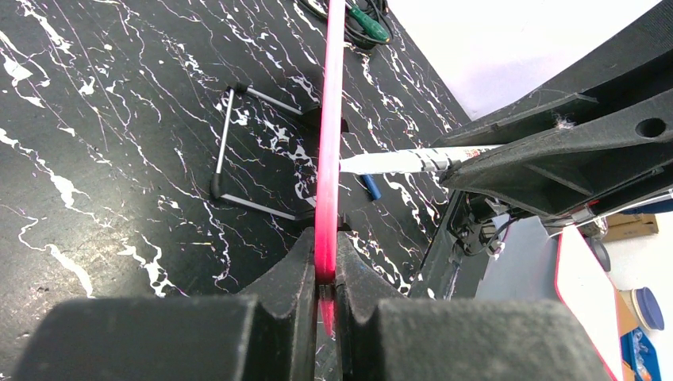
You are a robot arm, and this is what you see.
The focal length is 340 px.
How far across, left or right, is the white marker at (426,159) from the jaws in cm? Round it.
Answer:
Right: 4 centimeters
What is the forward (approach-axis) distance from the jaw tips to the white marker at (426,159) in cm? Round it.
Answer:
2 centimeters
